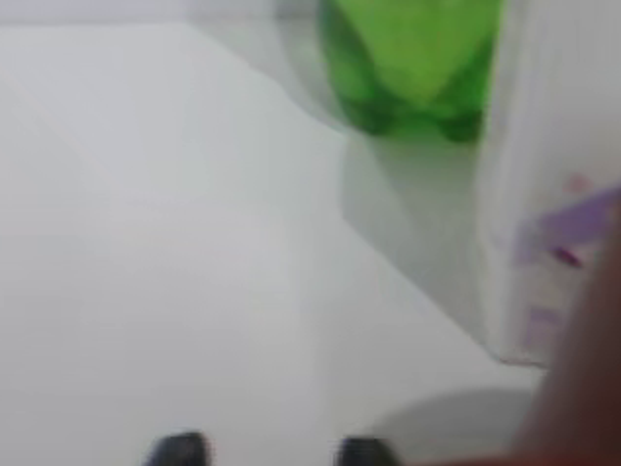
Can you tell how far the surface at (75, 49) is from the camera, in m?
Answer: 0.296 m
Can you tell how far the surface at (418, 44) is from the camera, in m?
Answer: 0.245 m
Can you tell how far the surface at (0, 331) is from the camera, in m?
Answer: 0.185 m
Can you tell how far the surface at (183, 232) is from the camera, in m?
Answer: 0.218 m
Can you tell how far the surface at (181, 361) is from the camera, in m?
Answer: 0.181 m
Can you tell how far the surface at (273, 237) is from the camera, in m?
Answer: 0.218 m
